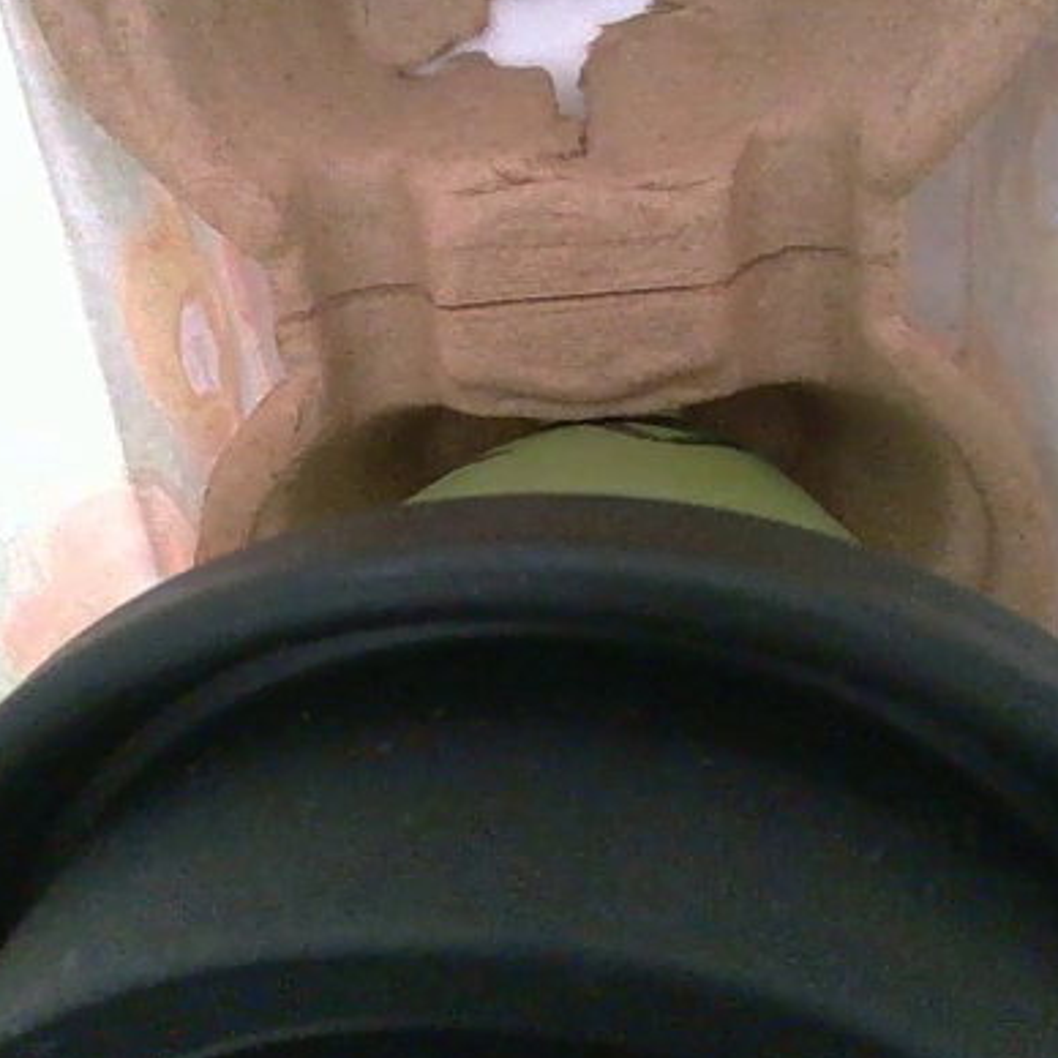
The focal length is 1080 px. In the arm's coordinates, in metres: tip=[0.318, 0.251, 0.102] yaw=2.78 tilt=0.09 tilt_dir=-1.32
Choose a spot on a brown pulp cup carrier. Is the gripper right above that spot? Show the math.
Brown pulp cup carrier: pixel (276, 64)
Spot straight below the gripper: (568, 518)
Offset right in the picture: about -0.036 m
Offset up in the picture: about 0.070 m
Picture right, in the arm's axes = (cos(yaw), sin(yaw)) = (cos(2.78), sin(2.78)) = (-0.935, 0.354)
Picture up, in the arm's axes = (-sin(yaw), cos(yaw)) = (-0.354, -0.935)
Move = offset right * picture right + offset up * picture up = -0.036 * (-0.935, 0.354) + 0.070 * (-0.354, -0.935) = (0.009, -0.078) m
New position = tip + move = (0.318, 0.251) + (0.009, -0.078) = (0.327, 0.173) m
Length of the move = sqrt(0.009^2 + (-0.078)^2) = 0.079 m
Lined up (within 0.02 m)? 0.079 >= 0.02, so no
